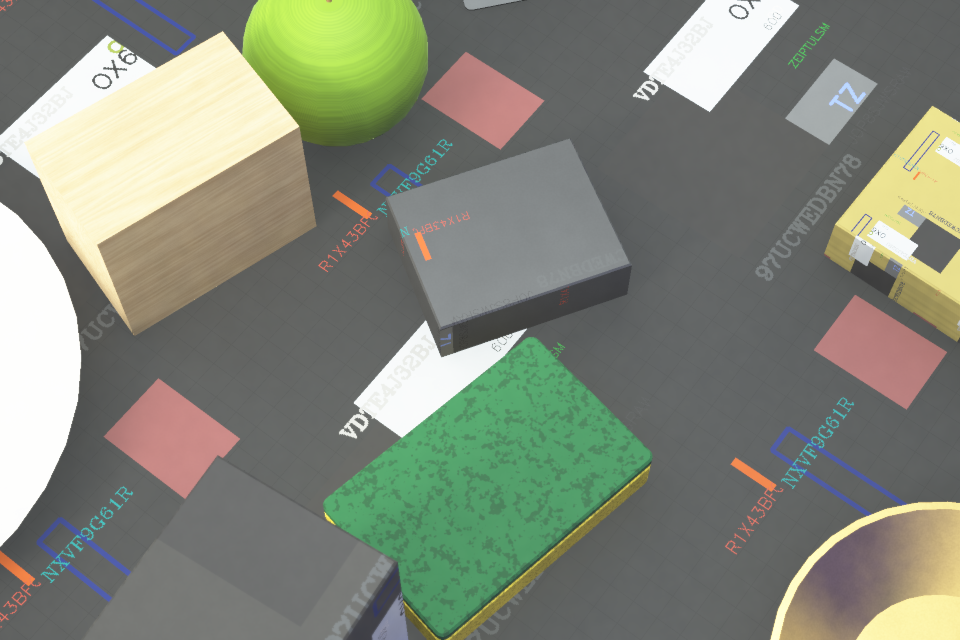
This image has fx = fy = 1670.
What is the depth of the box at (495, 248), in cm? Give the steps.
Real size ≈ 8.9 cm
Endpoints: (409, 278), (605, 212)
Size in the image = sqrt((605 - 409)^2 + (278 - 212)^2) = 207 px
Depth = focal length * real size / size in the image = 1670 * 8.9 / 207 = 71.8 cm
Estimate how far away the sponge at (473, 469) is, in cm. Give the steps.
Real size ≈ 7.7 cm
Endpoints: (428, 417), (552, 562)
Size in the image = sqrt((552 - 428)^2 + (562 - 417)^2) = 191 px
Depth = focal length * real size / size in the image = 1670 * 7.7 / 191 = 67.3 cm
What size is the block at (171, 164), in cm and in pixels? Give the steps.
Real size ≈ 9.7 cm
Endpoints: (124, 86), (237, 273)
Size in the image = sqrt((237 - 124)^2 + (273 - 86)^2) = 218 px
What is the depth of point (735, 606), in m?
0.66
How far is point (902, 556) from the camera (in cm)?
66.0
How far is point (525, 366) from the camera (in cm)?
68.4
